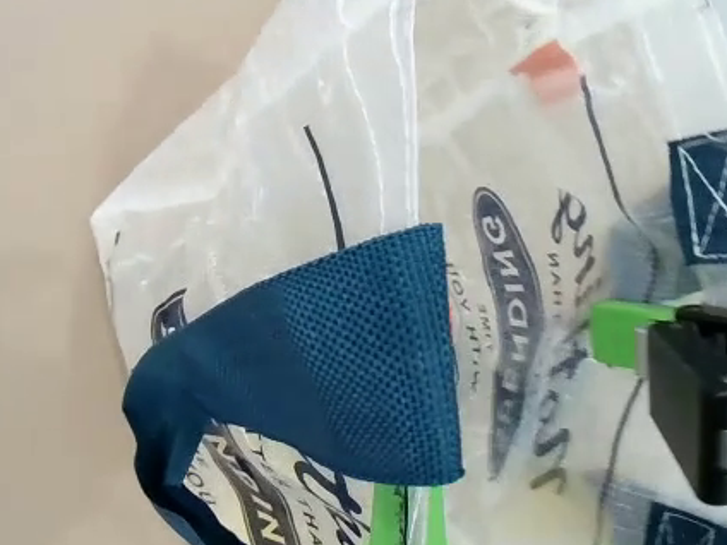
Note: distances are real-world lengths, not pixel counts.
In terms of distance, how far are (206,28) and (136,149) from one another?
0.10 m

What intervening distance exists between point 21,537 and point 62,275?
16.2 centimetres

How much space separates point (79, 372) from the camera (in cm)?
34.4

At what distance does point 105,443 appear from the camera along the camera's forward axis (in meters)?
0.35

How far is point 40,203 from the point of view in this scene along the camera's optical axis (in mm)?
341

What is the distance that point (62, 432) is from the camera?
33.6 centimetres

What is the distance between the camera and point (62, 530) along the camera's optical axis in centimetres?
32.8

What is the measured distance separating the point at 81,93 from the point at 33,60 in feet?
0.14

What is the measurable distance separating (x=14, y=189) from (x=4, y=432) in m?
0.14

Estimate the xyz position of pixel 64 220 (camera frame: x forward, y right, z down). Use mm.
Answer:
(347, -182, -36)

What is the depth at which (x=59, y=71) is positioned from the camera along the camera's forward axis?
0.35 meters

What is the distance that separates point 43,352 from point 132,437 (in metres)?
0.07

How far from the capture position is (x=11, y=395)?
0.33m

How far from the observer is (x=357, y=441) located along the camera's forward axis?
10.3 cm

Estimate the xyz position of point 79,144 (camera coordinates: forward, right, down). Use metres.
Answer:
(0.352, -0.175, -0.082)

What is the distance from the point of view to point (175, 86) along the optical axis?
37.8 cm

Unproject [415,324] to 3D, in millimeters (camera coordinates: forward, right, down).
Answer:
(96, 8, 8)

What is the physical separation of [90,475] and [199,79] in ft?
0.84
